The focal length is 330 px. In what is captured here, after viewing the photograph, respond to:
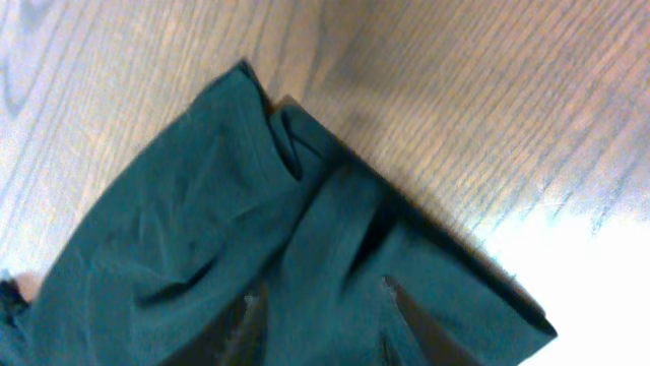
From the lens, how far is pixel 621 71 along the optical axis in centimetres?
14.6

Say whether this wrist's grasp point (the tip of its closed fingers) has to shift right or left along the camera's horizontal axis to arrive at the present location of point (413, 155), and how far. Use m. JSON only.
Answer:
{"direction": "right", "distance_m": 0.052}

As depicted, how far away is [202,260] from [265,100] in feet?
0.422

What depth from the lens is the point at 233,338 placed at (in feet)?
0.200

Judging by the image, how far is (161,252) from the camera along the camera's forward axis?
0.867ft

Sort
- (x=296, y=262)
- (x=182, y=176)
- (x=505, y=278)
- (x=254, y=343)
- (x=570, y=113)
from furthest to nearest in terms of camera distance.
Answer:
(x=182, y=176) > (x=296, y=262) > (x=505, y=278) > (x=570, y=113) > (x=254, y=343)

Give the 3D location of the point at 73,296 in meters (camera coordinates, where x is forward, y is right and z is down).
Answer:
(0.323, -0.246, 0.114)

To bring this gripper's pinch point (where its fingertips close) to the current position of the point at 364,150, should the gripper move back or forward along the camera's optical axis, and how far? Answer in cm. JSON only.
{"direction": "forward", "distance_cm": 10.1}

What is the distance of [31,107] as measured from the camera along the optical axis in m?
0.312

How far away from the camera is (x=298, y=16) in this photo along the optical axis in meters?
0.200

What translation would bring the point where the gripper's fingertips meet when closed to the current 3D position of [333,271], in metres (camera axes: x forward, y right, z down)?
(0.113, 0.008, 0.022)

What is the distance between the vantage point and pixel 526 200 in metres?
0.167

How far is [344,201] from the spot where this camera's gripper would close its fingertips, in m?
0.111

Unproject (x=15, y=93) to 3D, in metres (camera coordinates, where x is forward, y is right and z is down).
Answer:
(0.318, -0.298, -0.086)

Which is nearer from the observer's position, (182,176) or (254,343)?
(254,343)

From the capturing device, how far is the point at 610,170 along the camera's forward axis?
0.500 ft

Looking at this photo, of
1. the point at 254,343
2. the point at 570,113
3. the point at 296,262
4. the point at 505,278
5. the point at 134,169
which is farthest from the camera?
the point at 134,169

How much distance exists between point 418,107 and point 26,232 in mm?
411

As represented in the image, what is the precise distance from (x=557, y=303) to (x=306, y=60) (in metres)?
0.193

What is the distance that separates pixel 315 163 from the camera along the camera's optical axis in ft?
0.678

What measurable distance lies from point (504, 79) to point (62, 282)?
0.417 m

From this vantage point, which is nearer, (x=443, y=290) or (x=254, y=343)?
(x=254, y=343)

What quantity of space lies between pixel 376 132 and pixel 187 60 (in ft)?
0.483

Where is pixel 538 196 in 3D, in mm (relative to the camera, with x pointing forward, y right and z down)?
(165, 109, 8)

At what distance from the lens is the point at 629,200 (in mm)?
151

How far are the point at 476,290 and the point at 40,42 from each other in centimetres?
40.3

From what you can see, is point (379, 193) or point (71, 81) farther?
point (71, 81)
